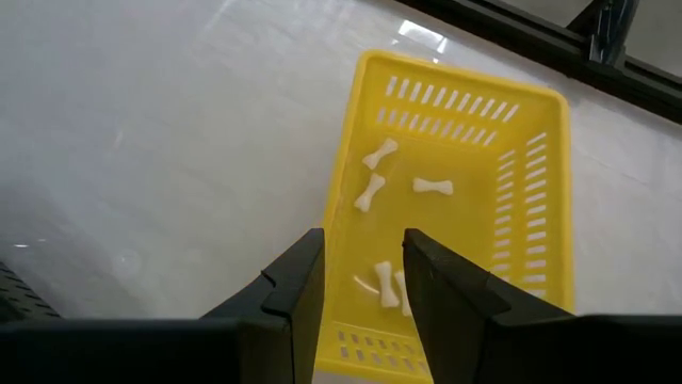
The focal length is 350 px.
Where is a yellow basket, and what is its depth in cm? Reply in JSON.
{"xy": [476, 126], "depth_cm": 20.9}
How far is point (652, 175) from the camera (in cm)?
23.8
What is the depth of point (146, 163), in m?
0.211
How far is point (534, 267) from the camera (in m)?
0.171
